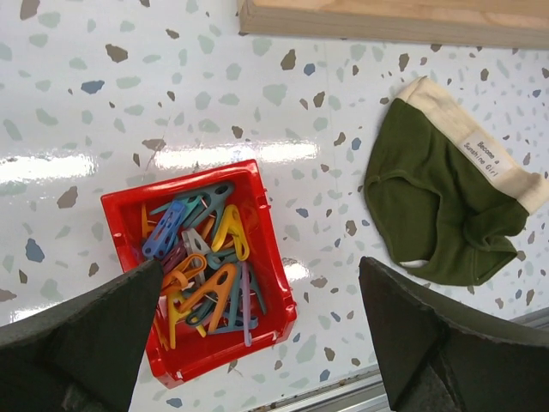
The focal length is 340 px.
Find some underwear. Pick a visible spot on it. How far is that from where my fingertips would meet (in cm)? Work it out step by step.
Where the fingertips would meet: at (261, 264), depth ~ 14.8 cm
Underwear: at (447, 193), depth ~ 42.6 cm
Ahead = object depth - fingertip depth = 42.6 - 14.8 = 27.8 cm
Right of the fingertips ~ 22.3 cm
Down from the fingertips ~ -4.4 cm
Straight-line distance = sqrt(ahead**2 + right**2 + down**2) = sqrt(27.8**2 + 22.3**2 + (-4.4)**2) = 35.9 cm
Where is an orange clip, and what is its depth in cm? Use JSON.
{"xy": [220, 283], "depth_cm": 29.1}
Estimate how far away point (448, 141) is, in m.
0.435
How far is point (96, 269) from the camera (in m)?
0.305
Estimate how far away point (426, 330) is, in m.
0.085
